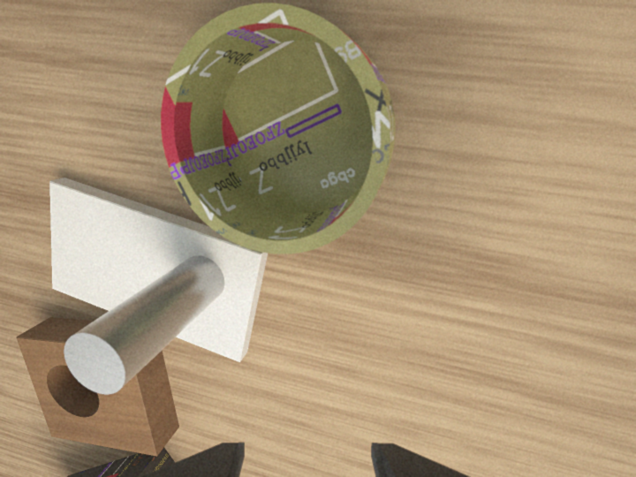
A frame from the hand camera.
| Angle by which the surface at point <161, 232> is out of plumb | 90° |
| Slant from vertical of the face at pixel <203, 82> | 1° |
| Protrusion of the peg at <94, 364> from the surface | 6.4 cm |
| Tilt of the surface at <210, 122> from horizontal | 87° |
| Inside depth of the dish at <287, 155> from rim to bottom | 3.1 cm |
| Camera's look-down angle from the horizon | 66° |
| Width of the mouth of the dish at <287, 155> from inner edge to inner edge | 6.6 cm |
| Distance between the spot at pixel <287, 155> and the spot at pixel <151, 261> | 8.2 cm |
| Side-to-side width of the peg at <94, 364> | 2.2 cm |
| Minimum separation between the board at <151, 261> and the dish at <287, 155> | 1.4 cm |
